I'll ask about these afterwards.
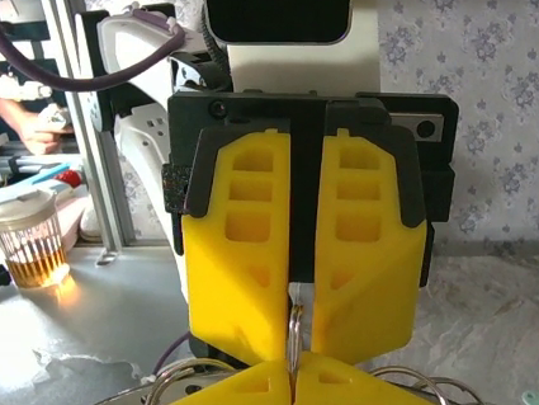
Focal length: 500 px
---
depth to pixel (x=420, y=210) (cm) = 12
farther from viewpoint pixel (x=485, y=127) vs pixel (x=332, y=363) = pixel (x=485, y=127)
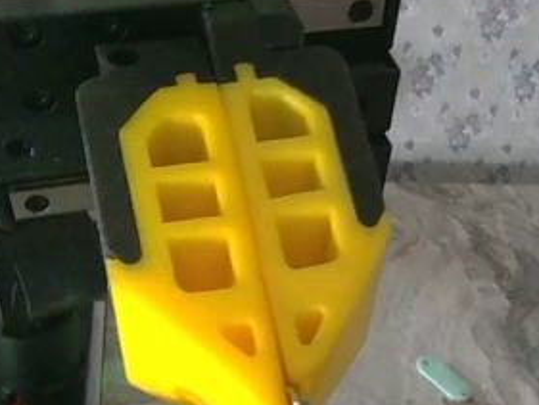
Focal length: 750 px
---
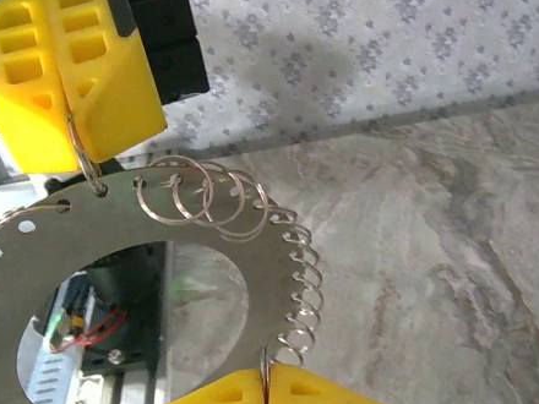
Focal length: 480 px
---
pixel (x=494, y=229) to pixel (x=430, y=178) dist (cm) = 12
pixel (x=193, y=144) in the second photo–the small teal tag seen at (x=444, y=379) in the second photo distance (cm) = 45
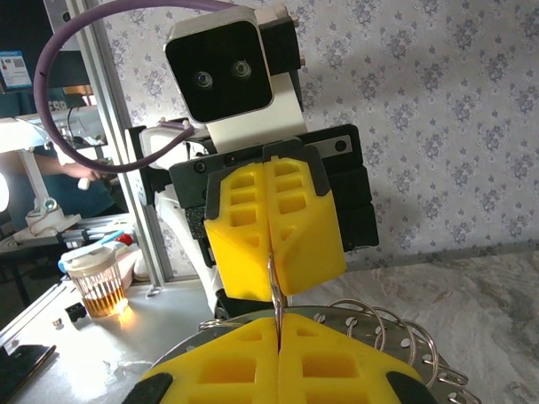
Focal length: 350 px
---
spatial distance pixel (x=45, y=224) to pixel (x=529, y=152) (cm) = 136
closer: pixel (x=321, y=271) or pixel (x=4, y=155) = pixel (x=321, y=271)
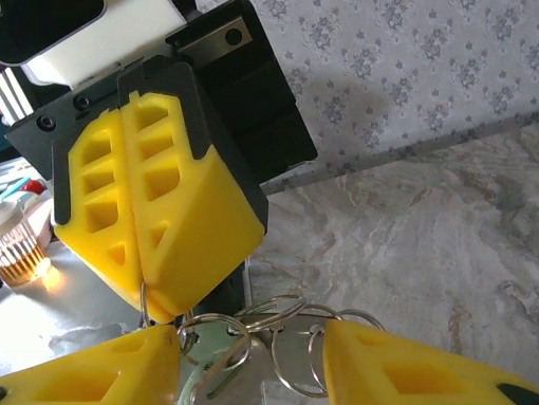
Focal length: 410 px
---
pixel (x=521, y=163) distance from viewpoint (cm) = 62
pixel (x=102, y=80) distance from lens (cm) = 14
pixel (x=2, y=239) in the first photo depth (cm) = 68
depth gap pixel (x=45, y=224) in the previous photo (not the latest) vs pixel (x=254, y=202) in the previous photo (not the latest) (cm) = 102
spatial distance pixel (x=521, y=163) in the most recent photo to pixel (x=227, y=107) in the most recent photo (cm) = 61
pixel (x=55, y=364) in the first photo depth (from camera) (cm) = 57
